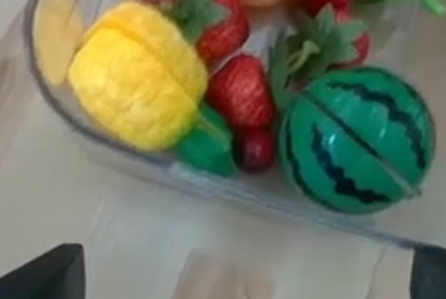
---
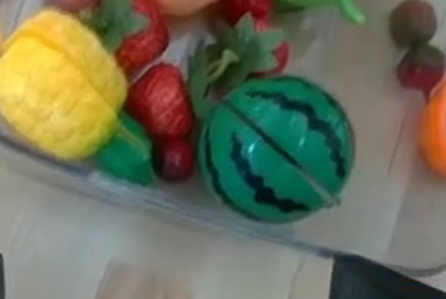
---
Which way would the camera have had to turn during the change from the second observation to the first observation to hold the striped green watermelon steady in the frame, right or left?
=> right
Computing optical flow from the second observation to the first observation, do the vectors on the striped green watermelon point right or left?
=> right
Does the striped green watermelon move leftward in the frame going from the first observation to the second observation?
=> yes
